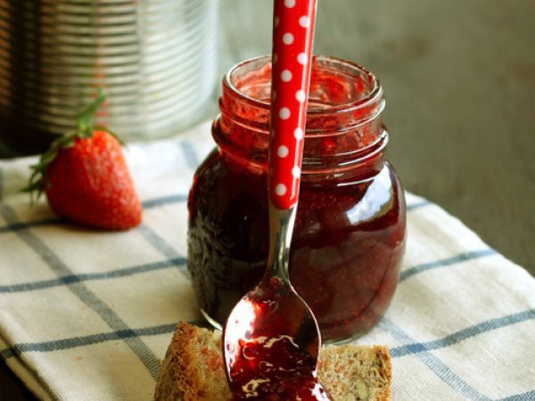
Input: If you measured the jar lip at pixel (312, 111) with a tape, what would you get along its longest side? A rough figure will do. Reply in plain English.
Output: The estimated length of the jar lip at pixel (312, 111) is 6 centimetres.
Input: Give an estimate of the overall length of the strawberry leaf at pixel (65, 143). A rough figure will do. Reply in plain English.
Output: The maximum extent of the strawberry leaf at pixel (65, 143) is roughly 6 centimetres.
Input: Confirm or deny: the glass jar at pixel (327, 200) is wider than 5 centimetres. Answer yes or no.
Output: yes
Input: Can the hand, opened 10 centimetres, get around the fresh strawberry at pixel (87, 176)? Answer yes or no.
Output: yes
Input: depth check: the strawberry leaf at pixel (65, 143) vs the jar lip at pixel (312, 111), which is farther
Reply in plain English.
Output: Of the pair the strawberry leaf at pixel (65, 143) and the jar lip at pixel (312, 111), the one farther out is the strawberry leaf.
